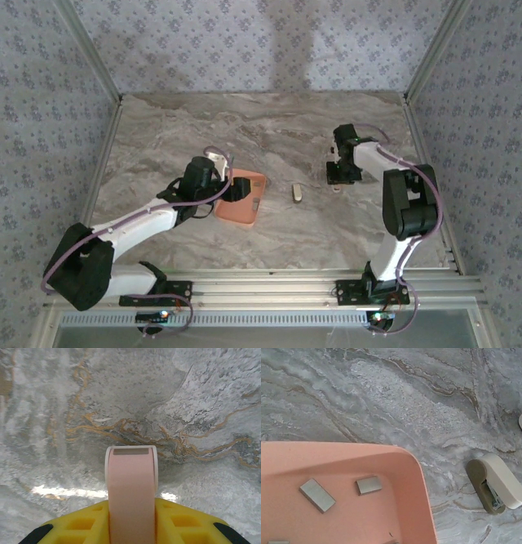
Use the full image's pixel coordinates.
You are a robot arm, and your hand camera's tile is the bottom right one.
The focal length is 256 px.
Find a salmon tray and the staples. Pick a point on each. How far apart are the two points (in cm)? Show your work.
Salmon tray: pixel (328, 448), depth ≈ 17.1 cm
Staples: pixel (317, 495), depth ≈ 19.1 cm
Gap in the image plane ≈ 3.6 cm
Depth gap = 19.1 - 17.1 = 2.0 cm
Straight-line distance = sqrt(gap in the image plane^2 + depth gap^2) = sqrt(3.6^2 + 2.0^2) = 4.1 cm
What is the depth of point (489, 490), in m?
0.27
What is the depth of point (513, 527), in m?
0.29
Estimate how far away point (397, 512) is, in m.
0.22
